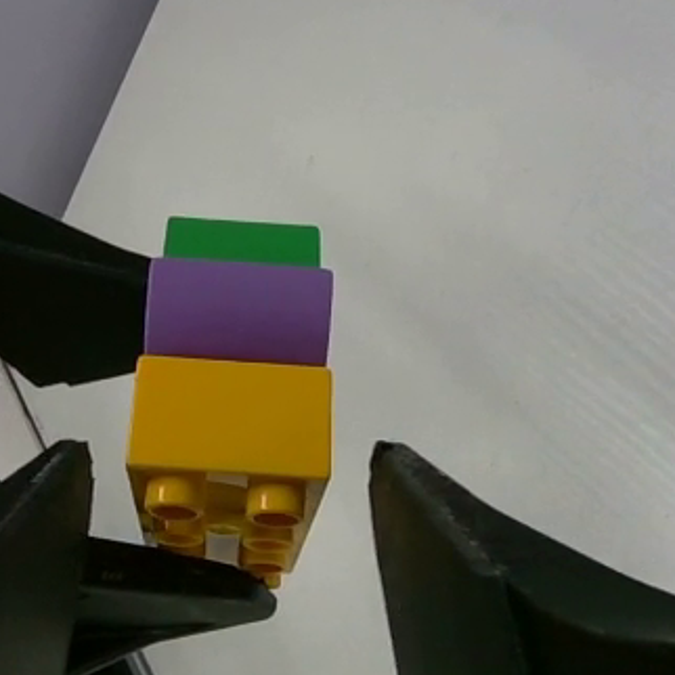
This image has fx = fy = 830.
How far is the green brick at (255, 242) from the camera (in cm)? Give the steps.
Real span ≈ 3.1 cm
Edge pixels: (167, 236), (319, 247)
Span in the image = √((319 - 167)² + (247 - 236)²) = 152 px
Depth = focal length × real span / span in the image = 830 × 3.1 / 152 = 16.9 cm
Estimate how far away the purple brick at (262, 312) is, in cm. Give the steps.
Real span ≈ 3.2 cm
Edge pixels: (147, 304), (331, 318)
Span in the image = √((331 - 147)² + (318 - 304)²) = 185 px
Depth = focal length × real span / span in the image = 830 × 3.2 / 185 = 14.4 cm
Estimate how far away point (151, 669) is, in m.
0.478
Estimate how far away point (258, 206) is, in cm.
46.4
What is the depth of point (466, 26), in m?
0.368
